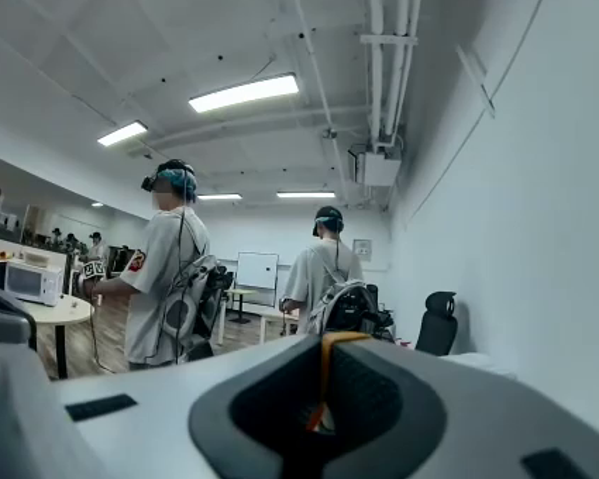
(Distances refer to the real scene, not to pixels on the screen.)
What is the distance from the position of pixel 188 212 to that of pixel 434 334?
63.95 inches

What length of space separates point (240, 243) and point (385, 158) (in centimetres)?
430.9

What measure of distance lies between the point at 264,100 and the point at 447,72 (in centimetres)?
237.7

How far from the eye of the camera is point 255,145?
12.124 ft

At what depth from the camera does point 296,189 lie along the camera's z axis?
4.819 meters

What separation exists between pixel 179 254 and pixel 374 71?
1.773 m

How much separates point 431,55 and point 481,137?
1276 millimetres

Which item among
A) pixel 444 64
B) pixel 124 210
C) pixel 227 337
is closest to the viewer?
pixel 444 64

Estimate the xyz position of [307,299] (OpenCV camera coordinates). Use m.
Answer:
(0.043, 0.324, 1.127)

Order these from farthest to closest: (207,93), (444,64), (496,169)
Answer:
(207,93), (444,64), (496,169)

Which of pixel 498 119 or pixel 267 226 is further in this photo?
pixel 267 226

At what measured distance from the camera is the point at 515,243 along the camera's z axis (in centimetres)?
66.3

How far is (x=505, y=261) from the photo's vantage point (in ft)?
2.407

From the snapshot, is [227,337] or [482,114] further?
[227,337]

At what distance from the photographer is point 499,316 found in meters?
0.740

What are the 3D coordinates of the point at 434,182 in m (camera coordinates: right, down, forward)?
(1.296, -0.548, 1.757)

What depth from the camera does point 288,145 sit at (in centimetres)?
359.2

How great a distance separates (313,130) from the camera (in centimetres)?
292.8

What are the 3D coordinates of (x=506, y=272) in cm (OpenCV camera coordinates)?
(95.4, 16.8, 71.9)

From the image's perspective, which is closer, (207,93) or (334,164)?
(207,93)

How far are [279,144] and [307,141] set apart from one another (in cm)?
53.1

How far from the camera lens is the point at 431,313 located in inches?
51.75

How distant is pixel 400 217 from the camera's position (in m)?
3.523
